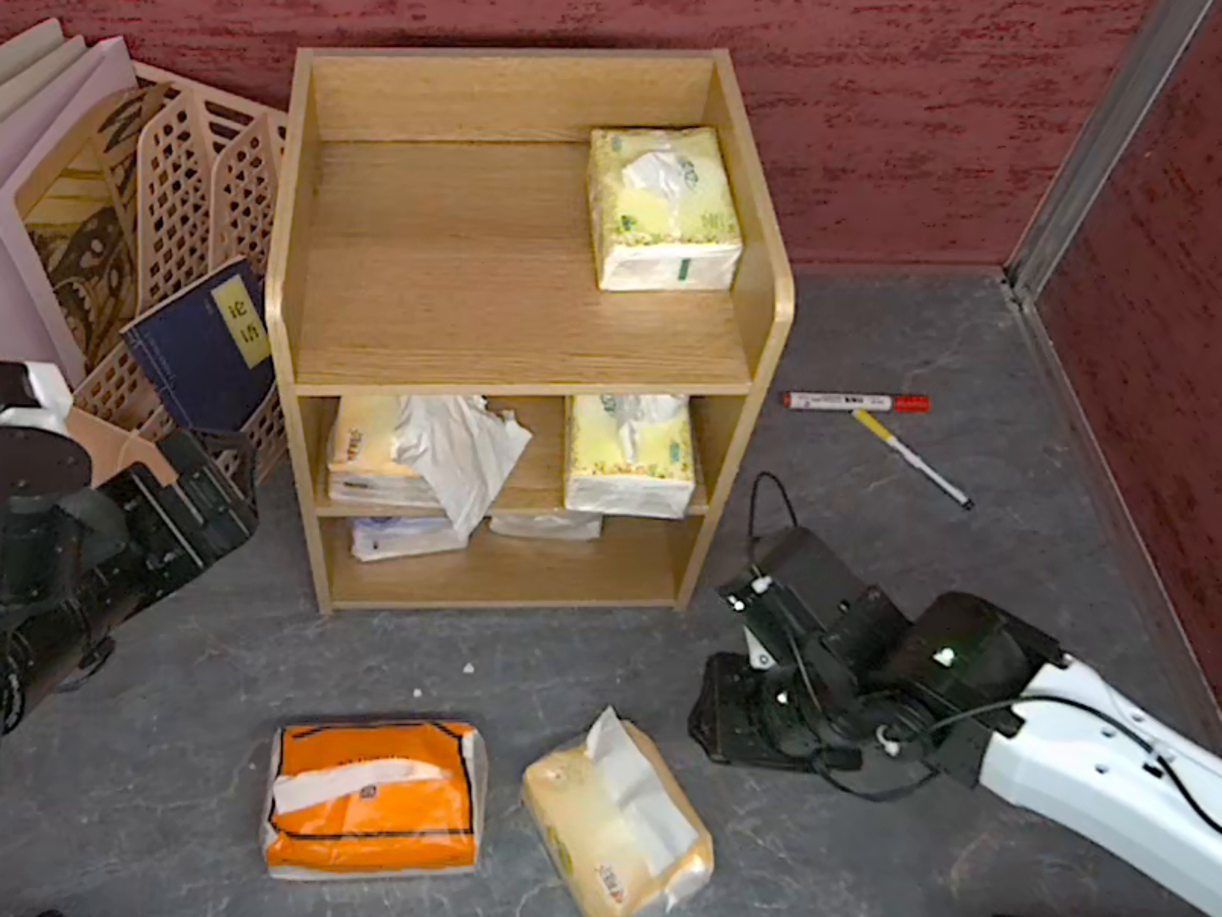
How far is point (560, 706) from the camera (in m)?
0.919
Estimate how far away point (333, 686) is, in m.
0.928
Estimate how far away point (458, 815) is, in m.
0.789
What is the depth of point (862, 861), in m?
0.843
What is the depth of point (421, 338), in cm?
74.7
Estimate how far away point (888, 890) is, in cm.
83.0
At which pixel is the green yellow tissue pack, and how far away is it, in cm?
(666, 215), 74.8 cm
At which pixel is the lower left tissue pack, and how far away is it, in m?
(456, 455), 0.806 m
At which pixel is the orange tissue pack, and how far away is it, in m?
(341, 800), 0.789 m
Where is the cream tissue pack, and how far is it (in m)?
(617, 831), 0.797 m
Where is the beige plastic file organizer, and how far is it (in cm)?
(198, 312), 96.4 cm
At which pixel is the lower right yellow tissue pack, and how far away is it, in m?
(629, 453), 0.793 m
